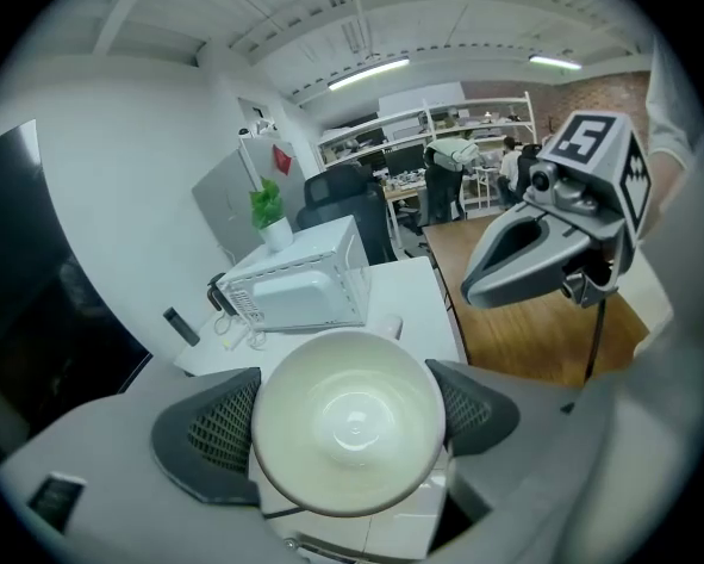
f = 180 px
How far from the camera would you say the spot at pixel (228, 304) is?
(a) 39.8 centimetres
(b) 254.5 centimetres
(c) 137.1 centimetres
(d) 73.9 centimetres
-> (d)
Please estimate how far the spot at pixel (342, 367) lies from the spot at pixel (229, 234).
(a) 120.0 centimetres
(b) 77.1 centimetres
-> (a)
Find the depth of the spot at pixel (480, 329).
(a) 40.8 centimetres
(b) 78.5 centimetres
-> (a)
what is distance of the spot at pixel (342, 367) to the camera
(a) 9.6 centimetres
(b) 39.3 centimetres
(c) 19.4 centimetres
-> (a)
